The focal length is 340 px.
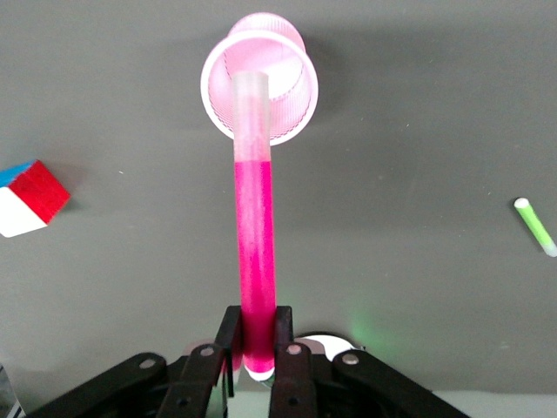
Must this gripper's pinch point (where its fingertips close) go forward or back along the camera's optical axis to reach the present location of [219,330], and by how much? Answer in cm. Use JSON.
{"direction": "back", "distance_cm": 2.7}

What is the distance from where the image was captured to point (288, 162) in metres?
0.41

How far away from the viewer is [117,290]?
0.57 metres

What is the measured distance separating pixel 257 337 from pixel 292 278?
40.7 cm

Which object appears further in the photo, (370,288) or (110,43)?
(370,288)

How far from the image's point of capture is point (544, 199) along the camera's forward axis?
1.452ft

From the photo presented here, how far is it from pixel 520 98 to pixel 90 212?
54.3 cm

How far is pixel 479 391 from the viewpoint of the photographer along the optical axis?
795 millimetres

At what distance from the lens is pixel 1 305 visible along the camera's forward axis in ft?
1.94

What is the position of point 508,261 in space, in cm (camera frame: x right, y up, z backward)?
(35.1, -7.5, -51.5)

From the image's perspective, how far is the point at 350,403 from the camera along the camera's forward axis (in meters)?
0.11

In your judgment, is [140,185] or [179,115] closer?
[179,115]

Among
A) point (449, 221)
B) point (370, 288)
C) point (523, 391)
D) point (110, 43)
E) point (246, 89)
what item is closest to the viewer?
point (246, 89)

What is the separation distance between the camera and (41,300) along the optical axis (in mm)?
583

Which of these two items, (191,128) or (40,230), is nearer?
(191,128)

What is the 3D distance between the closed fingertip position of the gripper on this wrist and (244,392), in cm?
74.1

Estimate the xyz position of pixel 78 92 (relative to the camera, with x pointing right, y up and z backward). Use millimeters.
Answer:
(-216, 128, -357)

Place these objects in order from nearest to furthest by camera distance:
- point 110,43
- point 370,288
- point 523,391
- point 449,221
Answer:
point 110,43 < point 449,221 < point 370,288 < point 523,391

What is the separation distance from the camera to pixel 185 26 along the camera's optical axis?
12.49 inches

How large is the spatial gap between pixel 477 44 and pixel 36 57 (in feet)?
1.43

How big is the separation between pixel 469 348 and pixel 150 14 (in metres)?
0.77

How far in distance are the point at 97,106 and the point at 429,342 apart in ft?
2.25

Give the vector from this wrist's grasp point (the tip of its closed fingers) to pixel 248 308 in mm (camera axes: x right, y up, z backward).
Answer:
(-3, 22, 22)

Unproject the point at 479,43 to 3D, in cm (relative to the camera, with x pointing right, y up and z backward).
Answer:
(19.3, 16.5, -32.5)

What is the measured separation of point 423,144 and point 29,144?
1.525 ft

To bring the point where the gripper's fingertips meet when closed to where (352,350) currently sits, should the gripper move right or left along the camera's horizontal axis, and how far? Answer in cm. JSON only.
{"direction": "right", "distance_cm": 3.4}

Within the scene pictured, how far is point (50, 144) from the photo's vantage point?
1.300 ft
